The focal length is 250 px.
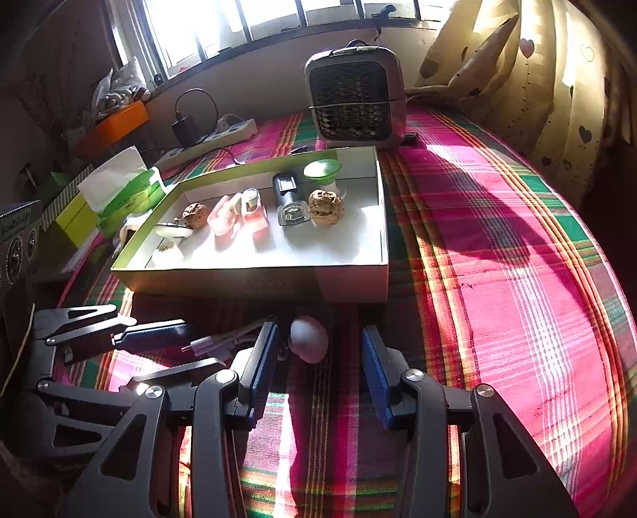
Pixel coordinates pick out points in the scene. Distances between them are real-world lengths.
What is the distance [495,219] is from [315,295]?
0.16 meters

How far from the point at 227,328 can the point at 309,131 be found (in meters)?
0.36

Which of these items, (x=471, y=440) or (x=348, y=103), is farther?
(x=348, y=103)

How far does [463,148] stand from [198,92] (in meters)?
0.64

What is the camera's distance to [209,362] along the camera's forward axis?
0.11m

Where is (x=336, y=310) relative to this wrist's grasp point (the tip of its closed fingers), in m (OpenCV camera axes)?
(0.011, -0.011, 0.017)

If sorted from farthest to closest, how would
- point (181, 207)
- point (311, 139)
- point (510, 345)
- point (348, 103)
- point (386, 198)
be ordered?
point (311, 139) > point (181, 207) > point (348, 103) > point (386, 198) > point (510, 345)

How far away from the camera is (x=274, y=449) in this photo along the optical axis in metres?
0.10

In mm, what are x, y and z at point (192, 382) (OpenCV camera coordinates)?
(-62, 57, 101)

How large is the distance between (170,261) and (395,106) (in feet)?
0.91

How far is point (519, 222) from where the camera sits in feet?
0.51

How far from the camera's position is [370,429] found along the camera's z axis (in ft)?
0.32

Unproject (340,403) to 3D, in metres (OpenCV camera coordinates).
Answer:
(0.012, 0.069, 0.111)

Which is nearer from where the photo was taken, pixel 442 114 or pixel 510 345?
pixel 510 345

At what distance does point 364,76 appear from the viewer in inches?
7.86

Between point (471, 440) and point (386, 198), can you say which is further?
point (386, 198)

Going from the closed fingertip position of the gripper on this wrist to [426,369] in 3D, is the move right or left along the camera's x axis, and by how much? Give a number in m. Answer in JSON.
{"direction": "right", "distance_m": 0.057}

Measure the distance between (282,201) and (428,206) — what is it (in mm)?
124

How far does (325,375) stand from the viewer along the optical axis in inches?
4.82

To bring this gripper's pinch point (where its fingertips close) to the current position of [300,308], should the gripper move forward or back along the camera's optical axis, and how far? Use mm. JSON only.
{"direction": "forward", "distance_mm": 23}

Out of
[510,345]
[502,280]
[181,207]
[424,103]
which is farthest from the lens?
[424,103]

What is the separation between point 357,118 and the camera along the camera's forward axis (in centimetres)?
24.1

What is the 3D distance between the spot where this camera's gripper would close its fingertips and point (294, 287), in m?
0.03

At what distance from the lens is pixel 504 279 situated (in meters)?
0.13

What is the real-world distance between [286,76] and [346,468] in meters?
0.67

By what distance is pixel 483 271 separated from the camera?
13.8 centimetres

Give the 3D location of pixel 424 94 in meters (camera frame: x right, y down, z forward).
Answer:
(0.221, -0.353, 0.373)
